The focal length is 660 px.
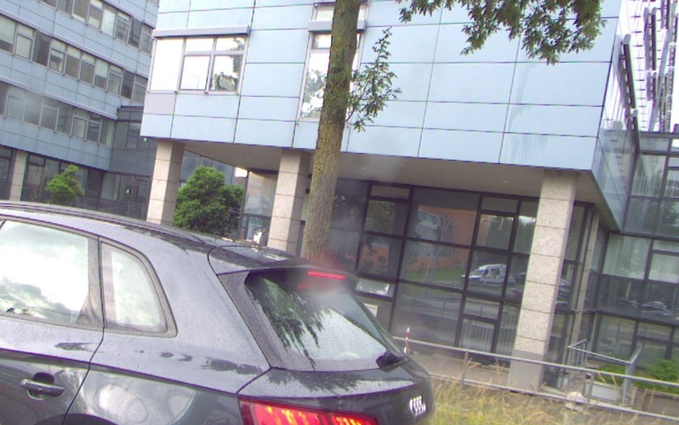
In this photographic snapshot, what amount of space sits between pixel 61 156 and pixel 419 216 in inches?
968

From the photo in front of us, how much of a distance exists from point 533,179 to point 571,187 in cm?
211

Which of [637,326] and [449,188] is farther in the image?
[637,326]

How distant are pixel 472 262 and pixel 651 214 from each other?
10579 mm

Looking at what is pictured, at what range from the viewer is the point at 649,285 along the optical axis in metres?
30.0

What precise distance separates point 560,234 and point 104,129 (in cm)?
3834

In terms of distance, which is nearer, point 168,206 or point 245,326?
point 245,326

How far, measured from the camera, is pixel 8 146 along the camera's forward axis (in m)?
35.3

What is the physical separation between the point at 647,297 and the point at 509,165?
15.6 metres

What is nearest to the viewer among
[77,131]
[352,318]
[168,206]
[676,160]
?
[352,318]

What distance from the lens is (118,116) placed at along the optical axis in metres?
43.1

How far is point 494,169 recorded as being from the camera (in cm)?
1866

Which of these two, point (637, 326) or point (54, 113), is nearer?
point (637, 326)

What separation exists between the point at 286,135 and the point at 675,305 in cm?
1880

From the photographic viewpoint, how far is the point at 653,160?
30.6 m

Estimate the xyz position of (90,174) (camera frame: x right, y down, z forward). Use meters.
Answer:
(-16.36, -2.50, 41.83)

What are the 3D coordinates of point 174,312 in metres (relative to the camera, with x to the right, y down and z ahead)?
(-0.61, 0.35, 2.37)

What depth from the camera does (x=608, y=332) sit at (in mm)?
30427

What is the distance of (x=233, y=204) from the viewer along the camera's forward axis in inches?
1261

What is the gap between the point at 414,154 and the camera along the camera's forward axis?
18.4 metres

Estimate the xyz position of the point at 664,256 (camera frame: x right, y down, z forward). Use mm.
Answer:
(13124, 1824, 30008)

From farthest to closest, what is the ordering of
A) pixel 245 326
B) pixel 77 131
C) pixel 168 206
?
1. pixel 77 131
2. pixel 168 206
3. pixel 245 326

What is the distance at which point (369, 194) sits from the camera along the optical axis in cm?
2561
